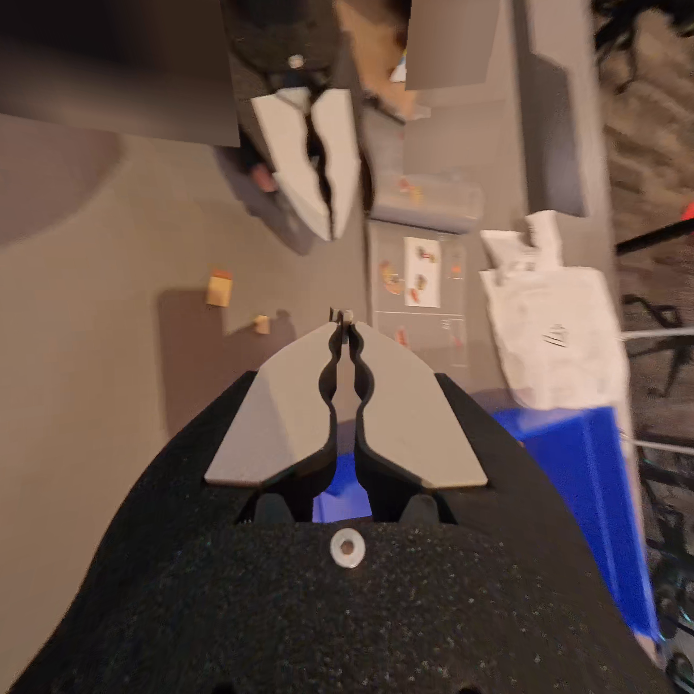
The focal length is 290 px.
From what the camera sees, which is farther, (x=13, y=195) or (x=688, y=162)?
(x=688, y=162)

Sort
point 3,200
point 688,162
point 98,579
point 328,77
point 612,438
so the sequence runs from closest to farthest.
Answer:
point 98,579 < point 328,77 < point 3,200 < point 612,438 < point 688,162

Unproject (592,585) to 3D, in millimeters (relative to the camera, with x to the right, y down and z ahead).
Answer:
(41, 40, 49)

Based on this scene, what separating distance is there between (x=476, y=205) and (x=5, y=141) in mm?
408

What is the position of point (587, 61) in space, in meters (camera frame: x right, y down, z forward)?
(0.415, -0.491, 0.502)

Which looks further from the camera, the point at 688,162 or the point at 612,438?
the point at 688,162

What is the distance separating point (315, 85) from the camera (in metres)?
0.19

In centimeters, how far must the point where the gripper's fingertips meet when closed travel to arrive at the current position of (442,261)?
24.1

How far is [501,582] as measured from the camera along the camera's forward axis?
46 millimetres

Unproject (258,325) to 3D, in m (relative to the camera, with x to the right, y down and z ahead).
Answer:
(-0.080, -0.019, 0.262)

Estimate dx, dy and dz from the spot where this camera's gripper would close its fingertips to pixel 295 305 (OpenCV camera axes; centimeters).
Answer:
(-4.9, -3.0, 13.6)

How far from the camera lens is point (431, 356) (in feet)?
1.07

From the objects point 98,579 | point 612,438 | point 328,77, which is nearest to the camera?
point 98,579

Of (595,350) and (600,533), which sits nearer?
(600,533)

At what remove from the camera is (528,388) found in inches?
13.93

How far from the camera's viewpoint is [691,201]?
237.9 cm

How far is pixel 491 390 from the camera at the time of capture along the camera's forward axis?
13.97 inches

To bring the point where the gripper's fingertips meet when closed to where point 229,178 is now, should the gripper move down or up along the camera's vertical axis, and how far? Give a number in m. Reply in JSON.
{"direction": "up", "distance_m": 0.146}

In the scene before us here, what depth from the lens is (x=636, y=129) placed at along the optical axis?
216.6 cm

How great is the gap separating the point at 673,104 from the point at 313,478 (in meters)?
4.14

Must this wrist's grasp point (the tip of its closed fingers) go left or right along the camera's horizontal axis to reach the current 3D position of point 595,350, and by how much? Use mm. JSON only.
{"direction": "right", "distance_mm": 319}

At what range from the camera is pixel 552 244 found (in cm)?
36.9

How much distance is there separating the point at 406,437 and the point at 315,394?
1.14 inches

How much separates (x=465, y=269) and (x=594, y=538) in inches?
12.39

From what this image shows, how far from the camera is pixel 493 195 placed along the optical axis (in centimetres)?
38.9

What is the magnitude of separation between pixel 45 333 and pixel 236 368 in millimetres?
134

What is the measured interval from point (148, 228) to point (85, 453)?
180mm
